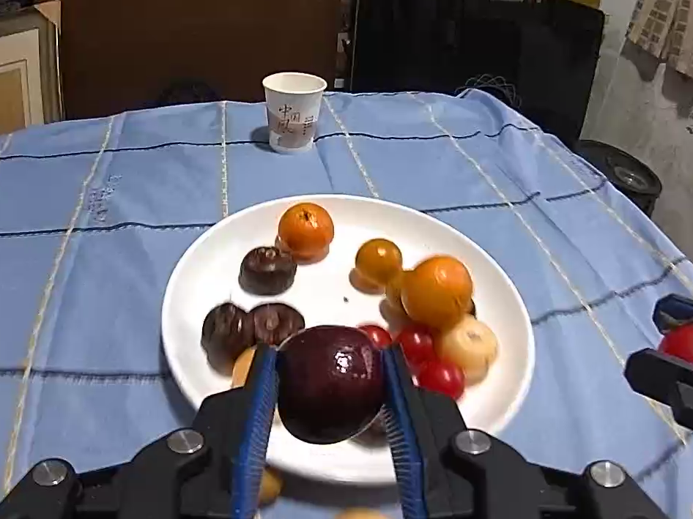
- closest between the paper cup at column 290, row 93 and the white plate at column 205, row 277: The white plate
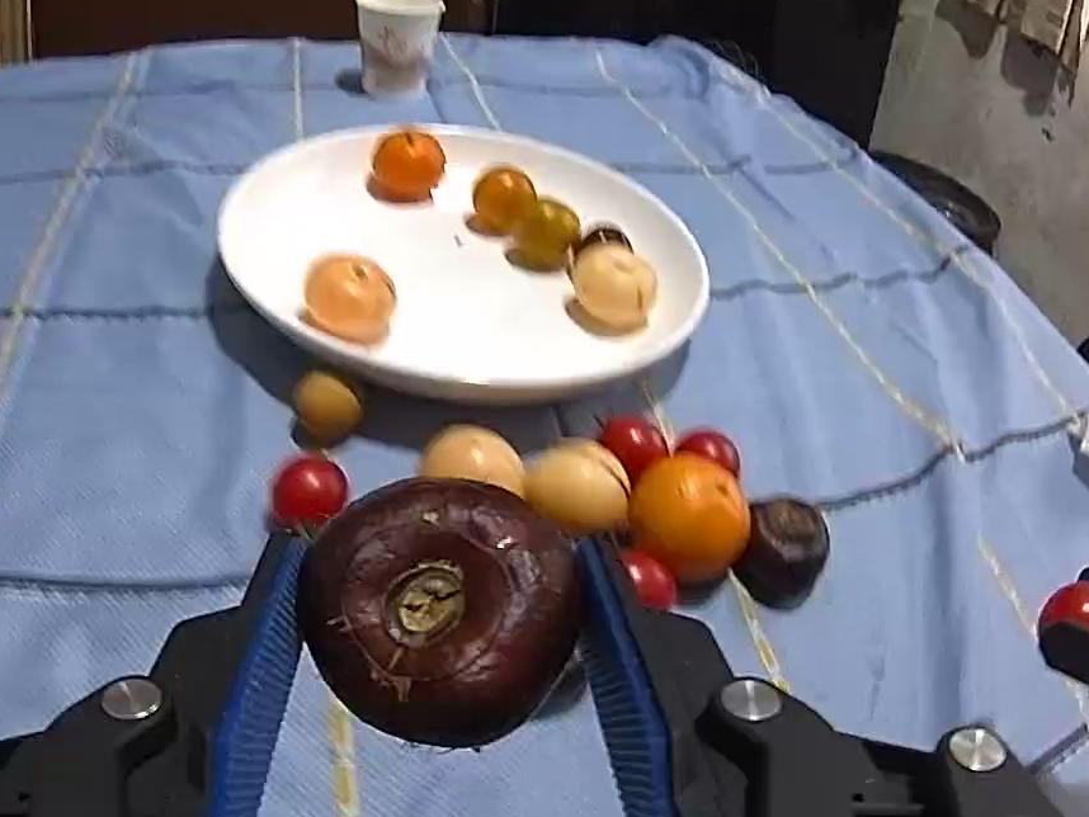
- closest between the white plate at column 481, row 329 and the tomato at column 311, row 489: The tomato
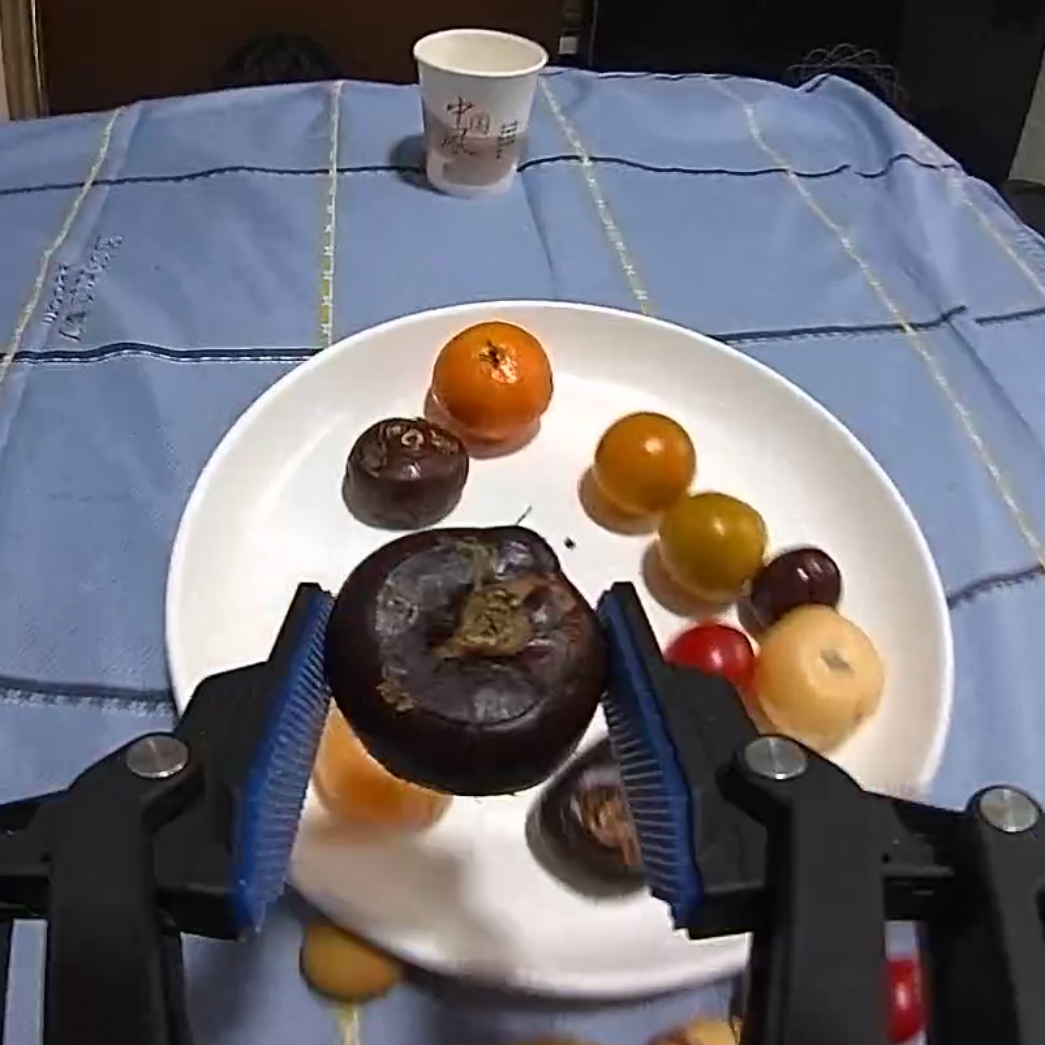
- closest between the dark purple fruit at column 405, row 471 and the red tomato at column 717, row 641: The red tomato
